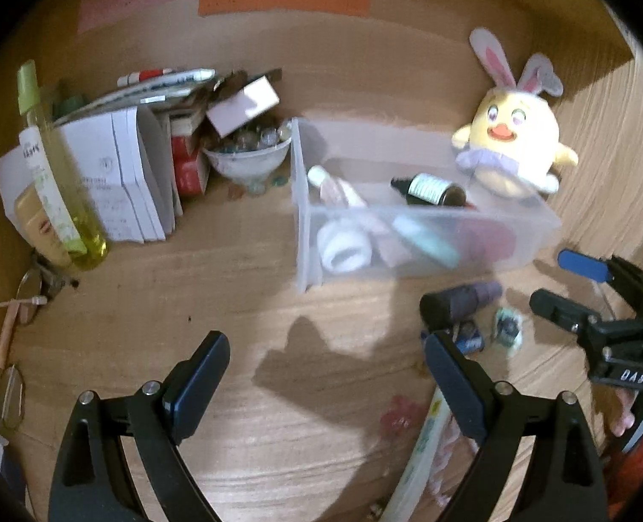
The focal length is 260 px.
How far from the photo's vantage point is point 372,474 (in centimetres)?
11.1

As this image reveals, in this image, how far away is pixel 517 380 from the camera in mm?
147

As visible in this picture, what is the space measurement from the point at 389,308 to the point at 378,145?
7.30 inches

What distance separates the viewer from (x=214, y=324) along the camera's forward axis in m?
0.171

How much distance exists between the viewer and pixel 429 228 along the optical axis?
0.540 ft

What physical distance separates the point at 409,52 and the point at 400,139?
0.154 metres

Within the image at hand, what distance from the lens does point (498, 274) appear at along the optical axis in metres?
0.223

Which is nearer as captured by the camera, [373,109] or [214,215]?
[214,215]

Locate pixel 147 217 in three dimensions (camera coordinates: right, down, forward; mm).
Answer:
(-157, -39, 196)

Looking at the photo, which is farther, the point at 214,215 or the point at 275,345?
the point at 214,215

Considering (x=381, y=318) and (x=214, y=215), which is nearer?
(x=381, y=318)

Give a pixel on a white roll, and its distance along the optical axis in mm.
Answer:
(343, 249), 171 mm

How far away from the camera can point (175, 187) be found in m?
0.228

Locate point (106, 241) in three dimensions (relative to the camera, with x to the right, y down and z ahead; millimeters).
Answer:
(-233, -22, 211)

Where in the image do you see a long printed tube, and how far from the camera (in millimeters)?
(421, 455), 106 millimeters

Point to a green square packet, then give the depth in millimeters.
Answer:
(509,326), 168 millimeters

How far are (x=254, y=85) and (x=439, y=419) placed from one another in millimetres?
318

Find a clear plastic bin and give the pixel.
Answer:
(303, 226)

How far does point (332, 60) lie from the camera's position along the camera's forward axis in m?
0.262

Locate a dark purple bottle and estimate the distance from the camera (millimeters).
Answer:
(464, 304), 168 millimeters

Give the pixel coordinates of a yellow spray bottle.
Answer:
(52, 166)

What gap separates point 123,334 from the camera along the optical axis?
15.4 cm

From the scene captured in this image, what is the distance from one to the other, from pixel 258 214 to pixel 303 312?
121 millimetres
